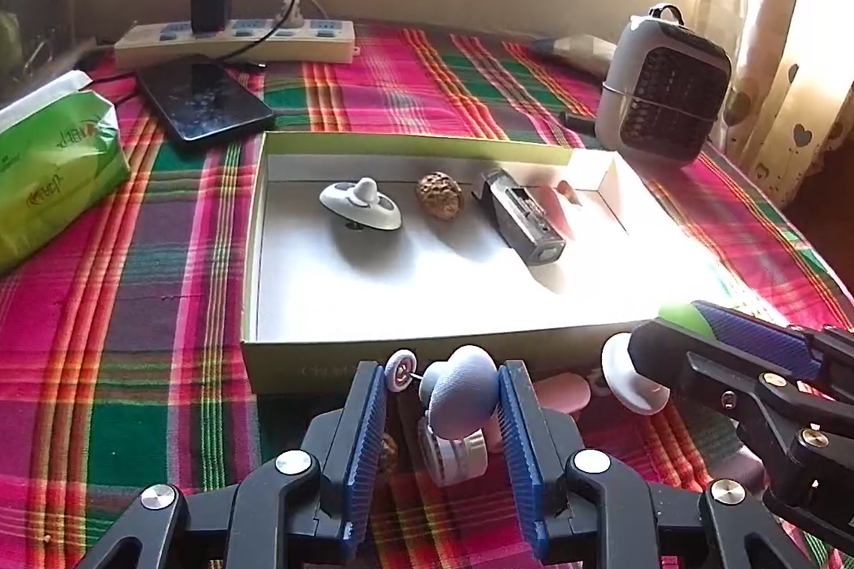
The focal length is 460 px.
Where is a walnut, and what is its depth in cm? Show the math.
Pixel: (439, 195)
Edges: (417, 184), (461, 206)
Size in the image = √((461 − 417)² + (206 − 184)²) = 49 px
Real size ≈ 2.8 cm
Distance = focal length × real size / size in the image = 460 × 2.8 / 49 = 26.3 cm
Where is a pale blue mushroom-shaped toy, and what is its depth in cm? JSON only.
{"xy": [459, 400], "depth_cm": 10.9}
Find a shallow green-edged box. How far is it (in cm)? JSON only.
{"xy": [322, 370], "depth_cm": 16.4}
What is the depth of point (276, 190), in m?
0.260
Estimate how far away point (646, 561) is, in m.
0.052
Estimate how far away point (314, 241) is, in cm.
23.7
